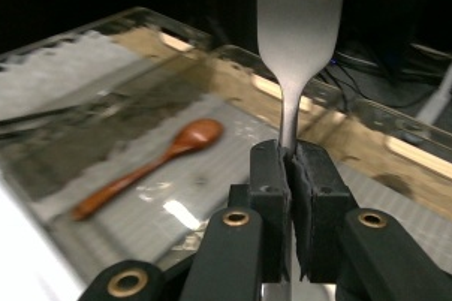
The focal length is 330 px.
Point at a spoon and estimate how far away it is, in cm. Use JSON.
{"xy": [201, 132], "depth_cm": 36.4}
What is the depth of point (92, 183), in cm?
33.1
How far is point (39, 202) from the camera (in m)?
0.316
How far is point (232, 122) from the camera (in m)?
0.396
